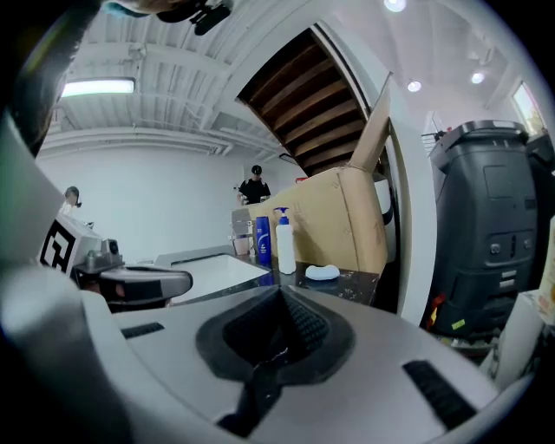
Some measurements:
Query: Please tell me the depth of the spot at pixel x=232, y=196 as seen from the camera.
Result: 2.75 m
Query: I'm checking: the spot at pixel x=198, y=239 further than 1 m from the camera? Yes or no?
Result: Yes
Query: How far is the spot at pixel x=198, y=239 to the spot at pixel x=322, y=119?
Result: 2.83 m
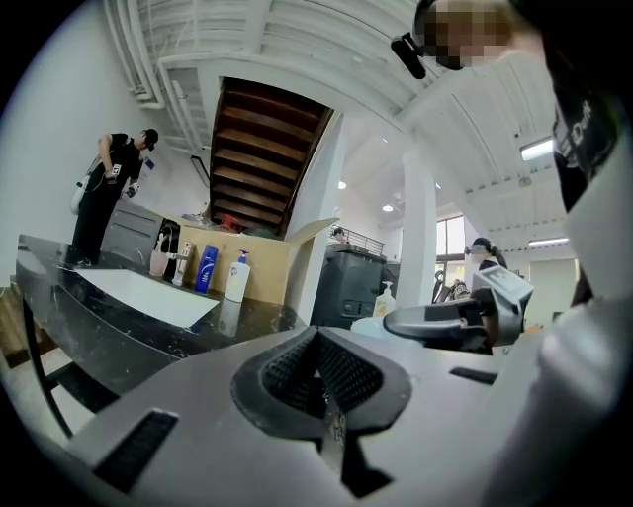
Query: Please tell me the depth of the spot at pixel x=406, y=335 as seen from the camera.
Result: 0.13 m
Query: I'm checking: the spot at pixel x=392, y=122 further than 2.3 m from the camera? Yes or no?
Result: No
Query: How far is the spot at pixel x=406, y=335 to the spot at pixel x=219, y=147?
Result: 2.60 m
